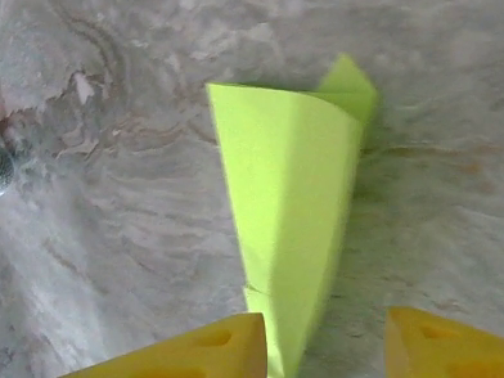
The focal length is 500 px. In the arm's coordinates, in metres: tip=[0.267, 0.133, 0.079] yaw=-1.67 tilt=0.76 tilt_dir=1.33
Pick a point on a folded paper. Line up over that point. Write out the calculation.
Folded paper: at (287, 183)
Spot straight below the gripper: (488, 211)
Offset right in the image ≈ -0.074 m
Offset up in the image ≈ -0.010 m (measured parallel to the ground, though from here the point appears above the landing spot)
Image right, in the arm's axes = (cos(yaw), sin(yaw)) = (cos(-1.67), sin(-1.67)) = (-0.099, -0.995)
Image up, in the arm's axes = (-sin(yaw), cos(yaw)) = (0.995, -0.099)
Move = offset right × image right + offset up × image up = -0.074 × (-0.099, -0.995) + (-0.010) × (0.995, -0.099) = (-0.003, 0.075) m
Goal = tip + move = (0.267, 0.133) + (-0.003, 0.075) = (0.264, 0.208) m
Distance to move = √((-0.003)² + 0.075²) = 0.075 m
Lined up before moving (within 0.02 m)? 0.075 ≥ 0.02, so no
